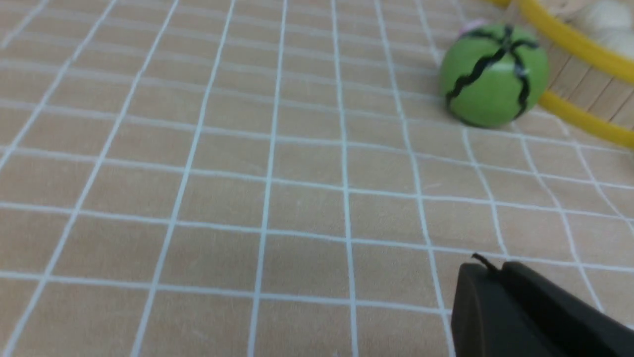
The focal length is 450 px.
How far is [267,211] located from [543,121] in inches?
10.07

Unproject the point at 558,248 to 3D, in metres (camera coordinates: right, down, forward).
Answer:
(0.148, 0.040, 0.279)

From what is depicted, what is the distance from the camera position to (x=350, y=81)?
1.198 ft

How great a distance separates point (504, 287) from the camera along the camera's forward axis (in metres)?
0.10

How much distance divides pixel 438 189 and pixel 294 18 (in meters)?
0.23

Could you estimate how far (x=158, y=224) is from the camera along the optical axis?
9.37 inches

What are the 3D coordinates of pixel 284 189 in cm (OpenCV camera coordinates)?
(-2.2, 0.3, 27.1)

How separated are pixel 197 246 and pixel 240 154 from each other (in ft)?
0.24

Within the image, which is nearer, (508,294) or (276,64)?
(508,294)

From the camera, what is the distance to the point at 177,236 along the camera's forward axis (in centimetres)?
23.5

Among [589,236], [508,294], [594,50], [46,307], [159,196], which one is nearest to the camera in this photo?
[508,294]

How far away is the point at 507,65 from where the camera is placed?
0.30m

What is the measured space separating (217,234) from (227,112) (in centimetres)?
10.4

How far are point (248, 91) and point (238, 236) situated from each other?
0.13 meters

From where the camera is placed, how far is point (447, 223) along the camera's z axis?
0.28 metres

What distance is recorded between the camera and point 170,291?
0.700 feet

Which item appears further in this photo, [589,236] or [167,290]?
[589,236]

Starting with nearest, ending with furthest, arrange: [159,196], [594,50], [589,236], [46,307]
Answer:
[46,307] → [159,196] → [589,236] → [594,50]

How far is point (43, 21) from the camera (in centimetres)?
34.4

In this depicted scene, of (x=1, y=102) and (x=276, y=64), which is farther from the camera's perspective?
(x=276, y=64)

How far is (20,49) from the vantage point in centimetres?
31.6

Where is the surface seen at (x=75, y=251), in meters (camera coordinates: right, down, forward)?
(-0.119, 0.033, 0.219)

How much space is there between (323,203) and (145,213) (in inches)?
3.94
